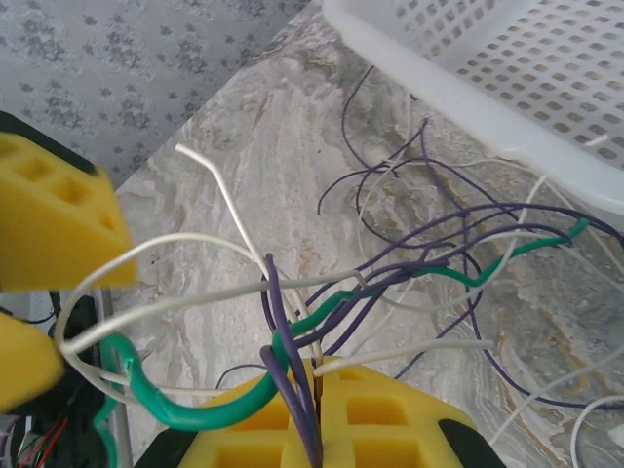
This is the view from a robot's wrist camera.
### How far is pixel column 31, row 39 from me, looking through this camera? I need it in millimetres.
It's roughly 442 millimetres from the lens.

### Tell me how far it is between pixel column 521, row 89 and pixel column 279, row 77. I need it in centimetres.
27.2 centimetres

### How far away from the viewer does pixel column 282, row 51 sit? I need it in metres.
About 0.469 metres.

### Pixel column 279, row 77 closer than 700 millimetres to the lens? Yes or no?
Yes.

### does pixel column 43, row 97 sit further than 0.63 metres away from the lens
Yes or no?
No.

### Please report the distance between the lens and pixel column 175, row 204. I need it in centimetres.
It's about 43.6 centimetres away.

